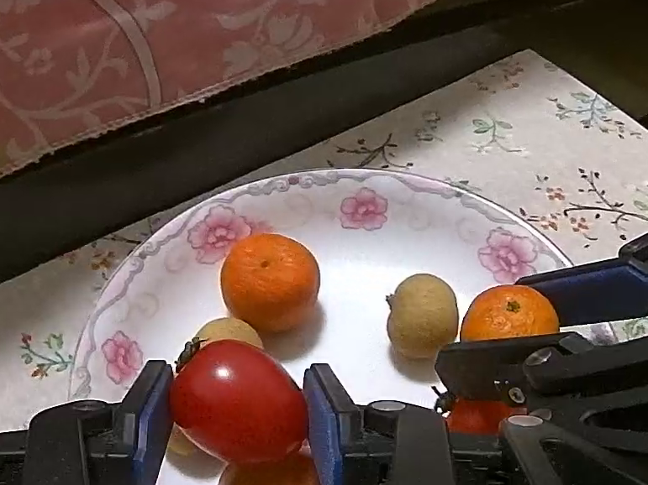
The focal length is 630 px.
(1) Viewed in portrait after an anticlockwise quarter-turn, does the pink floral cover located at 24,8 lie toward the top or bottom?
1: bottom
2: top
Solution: 1: bottom
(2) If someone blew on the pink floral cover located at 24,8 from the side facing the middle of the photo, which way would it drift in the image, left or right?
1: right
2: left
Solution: 2: left
